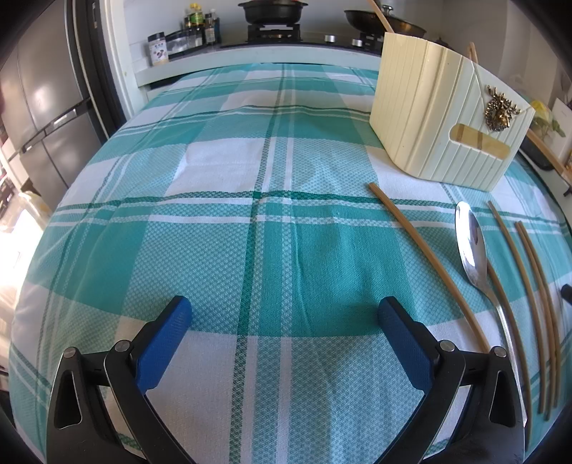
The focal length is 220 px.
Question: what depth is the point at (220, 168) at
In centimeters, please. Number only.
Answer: 17.4

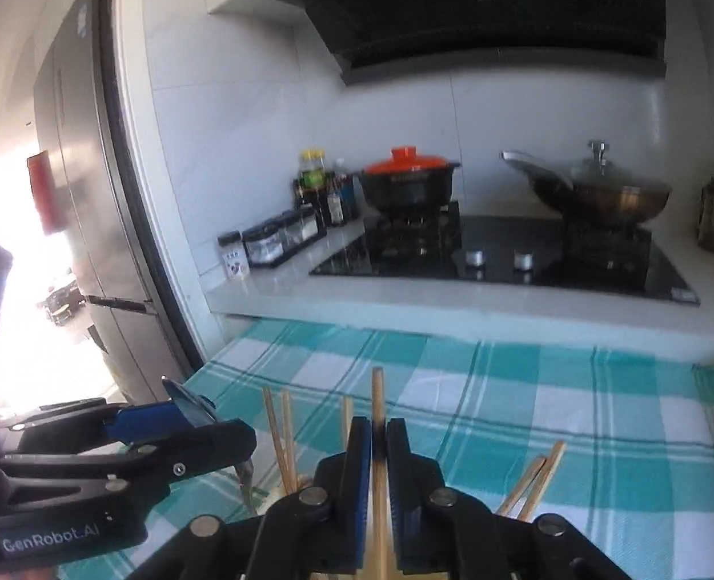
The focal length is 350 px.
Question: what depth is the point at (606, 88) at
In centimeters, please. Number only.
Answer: 63.9

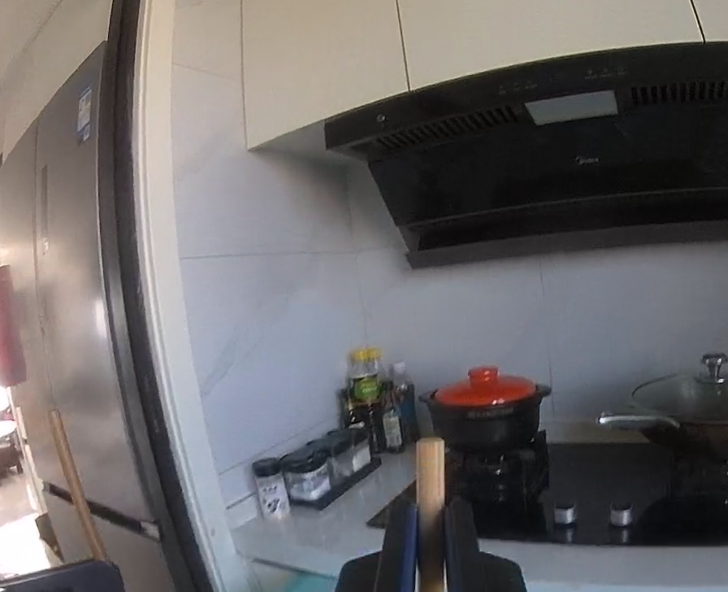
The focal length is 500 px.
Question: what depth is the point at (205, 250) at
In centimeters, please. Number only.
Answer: 89.8

